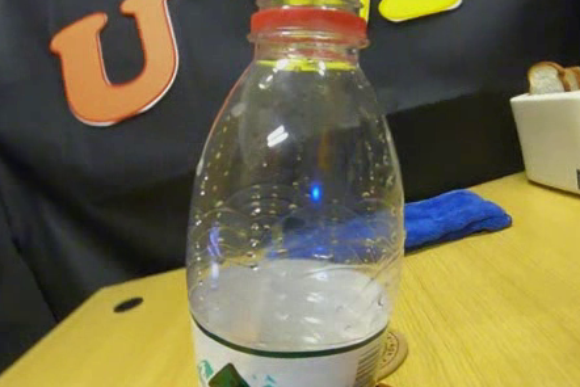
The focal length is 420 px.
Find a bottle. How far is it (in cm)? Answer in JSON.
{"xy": [295, 214], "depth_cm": 9.6}
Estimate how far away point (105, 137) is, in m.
0.714
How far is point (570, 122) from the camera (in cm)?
41.7
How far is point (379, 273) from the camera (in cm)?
10.6
